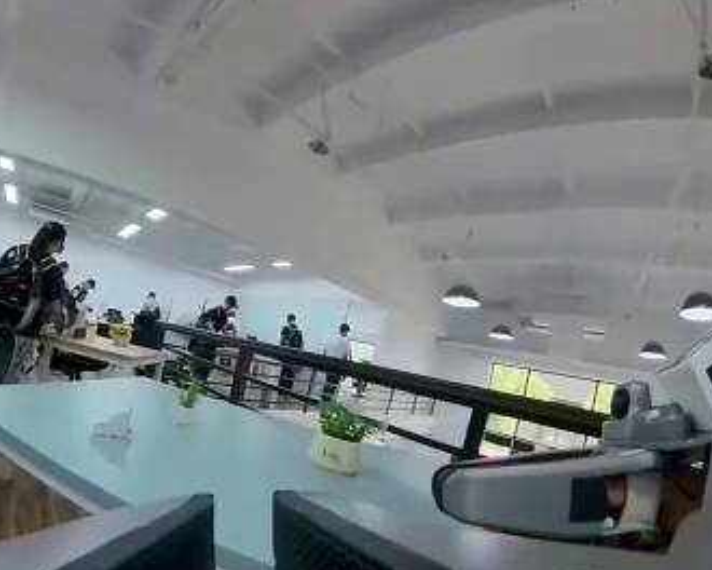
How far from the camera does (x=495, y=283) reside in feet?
20.851

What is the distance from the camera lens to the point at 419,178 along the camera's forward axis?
16.033ft

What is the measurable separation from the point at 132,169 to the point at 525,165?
4.500m

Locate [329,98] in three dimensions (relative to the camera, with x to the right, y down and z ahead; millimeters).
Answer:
(-193, -2052, 3481)

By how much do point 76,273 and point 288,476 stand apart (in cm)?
584.1

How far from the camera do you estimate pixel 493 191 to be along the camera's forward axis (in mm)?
4900

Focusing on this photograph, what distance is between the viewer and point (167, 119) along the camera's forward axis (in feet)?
9.355

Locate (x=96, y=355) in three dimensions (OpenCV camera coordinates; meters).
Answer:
(-1.579, 0.405, 1.547)

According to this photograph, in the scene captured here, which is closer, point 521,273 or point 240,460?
point 240,460

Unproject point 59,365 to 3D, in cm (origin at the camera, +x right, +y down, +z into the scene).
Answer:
(-258.3, 66.7, 203.0)

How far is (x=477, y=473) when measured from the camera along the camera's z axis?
13.4 cm

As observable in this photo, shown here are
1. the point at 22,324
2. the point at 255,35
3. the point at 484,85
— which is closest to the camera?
the point at 22,324

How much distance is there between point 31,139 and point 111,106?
832 millimetres

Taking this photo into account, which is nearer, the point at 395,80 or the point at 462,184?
the point at 395,80

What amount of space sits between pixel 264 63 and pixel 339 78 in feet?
2.454

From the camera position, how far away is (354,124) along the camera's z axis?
3923mm

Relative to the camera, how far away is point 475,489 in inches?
5.14

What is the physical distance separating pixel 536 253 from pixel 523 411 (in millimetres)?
5033

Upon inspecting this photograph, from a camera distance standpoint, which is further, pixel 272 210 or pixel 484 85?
pixel 272 210

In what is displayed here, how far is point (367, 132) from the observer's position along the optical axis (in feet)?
13.432

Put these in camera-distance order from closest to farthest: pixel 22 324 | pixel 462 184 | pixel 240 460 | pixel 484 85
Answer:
pixel 240 460
pixel 22 324
pixel 484 85
pixel 462 184

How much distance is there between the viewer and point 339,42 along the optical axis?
2.735 m

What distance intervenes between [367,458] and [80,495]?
0.730 meters
